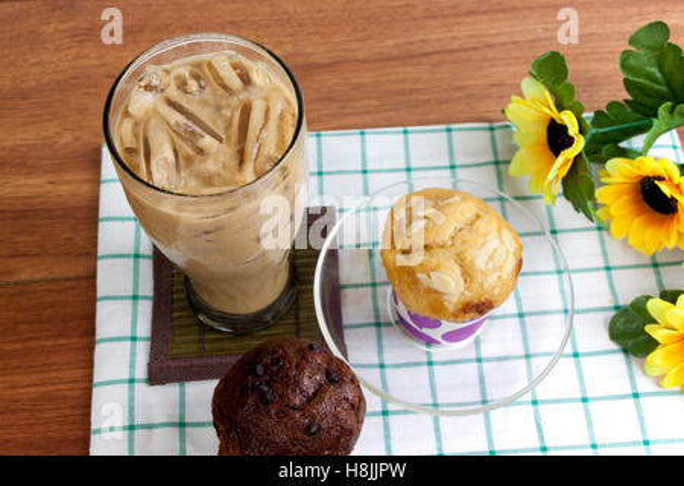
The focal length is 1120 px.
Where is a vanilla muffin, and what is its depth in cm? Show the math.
Position in the image: (450, 254)
Edges: (388, 216), (511, 290)
Size in pixels = sqrt((511 - 388)**2 + (290 - 216)**2) = 144 px
Actual size ~ 7.3 cm
Depth = focal length * actual size / size in pixels = 1120 * 7.3 / 144 = 56.8 cm
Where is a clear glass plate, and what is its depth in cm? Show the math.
Position in the image: (429, 366)
Edges: (313, 290), (569, 336)
Size in pixels = sqrt((569 - 313)**2 + (336 - 290)**2) = 260 px
Actual size ~ 14.0 cm
Depth = focal length * actual size / size in pixels = 1120 * 14.0 / 260 = 60.3 cm
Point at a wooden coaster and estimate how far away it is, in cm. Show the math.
Position in the image: (224, 348)
Edges: (151, 351), (336, 272)
Size in pixels = sqrt((336 - 151)**2 + (351 - 272)**2) = 201 px
Actual size ~ 10.9 cm
Depth = focal length * actual size / size in pixels = 1120 * 10.9 / 201 = 60.7 cm
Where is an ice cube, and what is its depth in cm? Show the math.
Position in the image: (253, 137)
Edges: (247, 175), (260, 99)
Size in pixels = sqrt((260 - 247)**2 + (175 - 99)**2) = 77 px
Actual size ~ 3.6 cm
Depth = focal length * actual size / size in pixels = 1120 * 3.6 / 77 = 52.4 cm
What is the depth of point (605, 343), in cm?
61.0
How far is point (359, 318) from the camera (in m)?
0.614
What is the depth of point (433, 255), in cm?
56.9
